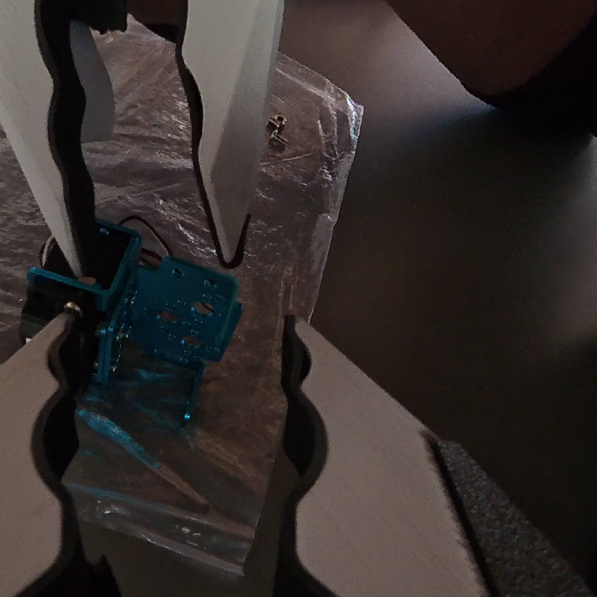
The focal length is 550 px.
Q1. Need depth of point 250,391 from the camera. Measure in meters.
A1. 0.212

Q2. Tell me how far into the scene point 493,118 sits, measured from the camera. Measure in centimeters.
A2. 41.8

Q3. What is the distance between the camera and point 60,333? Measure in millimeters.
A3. 116

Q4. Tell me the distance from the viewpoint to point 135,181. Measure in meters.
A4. 0.262

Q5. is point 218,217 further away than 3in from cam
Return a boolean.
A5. true

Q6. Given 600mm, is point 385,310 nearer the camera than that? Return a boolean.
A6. true

